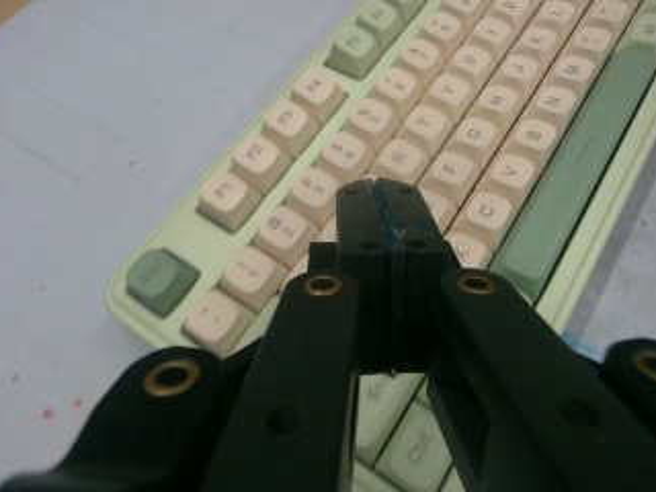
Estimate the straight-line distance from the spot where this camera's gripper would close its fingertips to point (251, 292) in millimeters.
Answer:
57

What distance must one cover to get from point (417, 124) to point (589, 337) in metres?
0.100

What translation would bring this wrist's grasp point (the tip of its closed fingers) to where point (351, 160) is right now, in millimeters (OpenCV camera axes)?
(-2, -27, 57)

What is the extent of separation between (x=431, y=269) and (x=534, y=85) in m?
0.130

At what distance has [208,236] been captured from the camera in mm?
166

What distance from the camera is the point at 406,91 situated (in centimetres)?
17.5

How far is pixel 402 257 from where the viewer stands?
0.272 ft

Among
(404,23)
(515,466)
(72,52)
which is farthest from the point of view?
(72,52)

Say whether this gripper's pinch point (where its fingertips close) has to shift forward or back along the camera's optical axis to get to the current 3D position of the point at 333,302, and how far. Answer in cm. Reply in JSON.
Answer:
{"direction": "back", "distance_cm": 3.3}

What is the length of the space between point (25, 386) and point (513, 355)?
0.643 ft

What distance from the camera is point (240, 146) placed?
0.555ft

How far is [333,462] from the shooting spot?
0.155ft

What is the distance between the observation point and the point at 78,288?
0.201 metres

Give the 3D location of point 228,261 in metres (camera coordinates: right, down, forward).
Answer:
(-0.035, 0.005, 0.160)

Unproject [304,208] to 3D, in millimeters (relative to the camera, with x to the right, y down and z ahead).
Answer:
(-8, -13, 159)

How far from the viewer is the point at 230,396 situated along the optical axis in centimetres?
6.5

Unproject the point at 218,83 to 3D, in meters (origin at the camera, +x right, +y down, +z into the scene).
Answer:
(-0.060, -0.089, 0.246)

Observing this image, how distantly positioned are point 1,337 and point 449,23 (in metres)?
0.234

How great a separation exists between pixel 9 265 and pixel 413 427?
0.198m

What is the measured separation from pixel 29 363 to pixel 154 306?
0.079 meters

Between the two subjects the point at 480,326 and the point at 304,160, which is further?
the point at 304,160

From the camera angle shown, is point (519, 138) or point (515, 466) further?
point (519, 138)

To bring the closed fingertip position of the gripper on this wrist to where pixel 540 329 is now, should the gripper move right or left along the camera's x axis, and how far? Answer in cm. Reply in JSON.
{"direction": "right", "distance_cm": 2.2}

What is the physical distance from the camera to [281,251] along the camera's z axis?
153 millimetres

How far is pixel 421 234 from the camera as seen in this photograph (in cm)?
8.9

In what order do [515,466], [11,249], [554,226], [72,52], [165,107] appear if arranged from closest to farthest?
[515,466] < [554,226] < [11,249] < [165,107] < [72,52]

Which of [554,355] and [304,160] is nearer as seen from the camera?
[554,355]
